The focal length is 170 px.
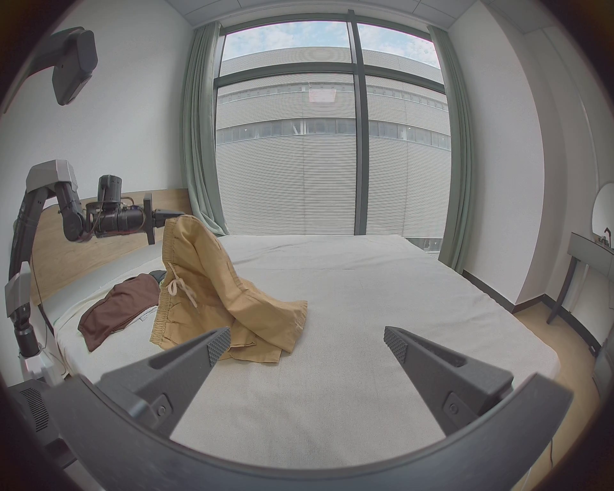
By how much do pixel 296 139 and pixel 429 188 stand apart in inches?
52.63

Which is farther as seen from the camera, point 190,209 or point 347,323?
point 190,209

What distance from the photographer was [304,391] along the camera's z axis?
0.27m

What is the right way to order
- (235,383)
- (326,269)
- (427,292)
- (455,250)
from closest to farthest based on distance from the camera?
(235,383) → (427,292) → (326,269) → (455,250)

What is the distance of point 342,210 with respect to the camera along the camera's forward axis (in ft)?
5.00

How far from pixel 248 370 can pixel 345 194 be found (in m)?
1.49

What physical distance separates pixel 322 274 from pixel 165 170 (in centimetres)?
157.6

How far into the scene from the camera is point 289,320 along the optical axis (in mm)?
379

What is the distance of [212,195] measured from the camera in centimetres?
136.0

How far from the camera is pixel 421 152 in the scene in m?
1.23

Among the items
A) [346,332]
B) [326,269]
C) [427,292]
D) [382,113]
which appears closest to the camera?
[346,332]

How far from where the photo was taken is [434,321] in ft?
1.33

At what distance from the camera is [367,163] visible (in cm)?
128.1

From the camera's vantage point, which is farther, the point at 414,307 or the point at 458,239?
the point at 458,239

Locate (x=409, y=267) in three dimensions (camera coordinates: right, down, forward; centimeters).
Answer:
(54.5, 11.2, 78.5)

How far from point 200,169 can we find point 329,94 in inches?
54.20

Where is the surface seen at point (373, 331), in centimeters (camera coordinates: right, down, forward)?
(18.7, 23.6, 40.7)

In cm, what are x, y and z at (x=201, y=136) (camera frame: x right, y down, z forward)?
(-94.0, -97.6, 116.1)

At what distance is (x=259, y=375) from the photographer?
0.30 meters

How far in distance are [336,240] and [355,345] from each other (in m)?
0.96

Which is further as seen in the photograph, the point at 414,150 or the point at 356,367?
the point at 414,150

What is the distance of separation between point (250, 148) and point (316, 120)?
25.68 inches

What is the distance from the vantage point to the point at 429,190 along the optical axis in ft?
4.33
